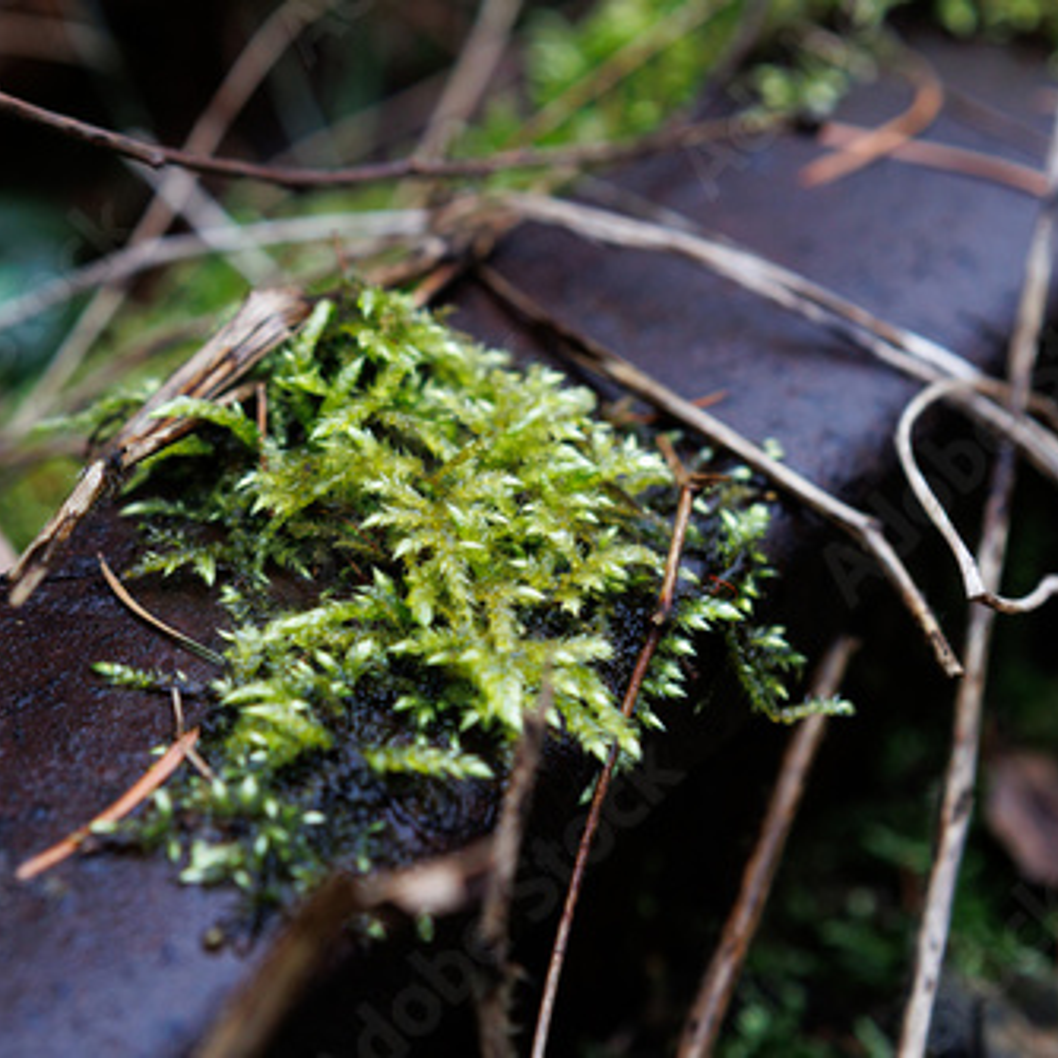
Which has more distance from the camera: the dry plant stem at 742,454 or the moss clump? the dry plant stem
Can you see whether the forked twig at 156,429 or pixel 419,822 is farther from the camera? the forked twig at 156,429
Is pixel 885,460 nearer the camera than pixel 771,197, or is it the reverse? pixel 885,460
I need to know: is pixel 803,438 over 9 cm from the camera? yes
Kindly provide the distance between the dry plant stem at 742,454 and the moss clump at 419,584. approximately 5.0 cm
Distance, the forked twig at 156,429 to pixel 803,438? approximately 7.9 cm
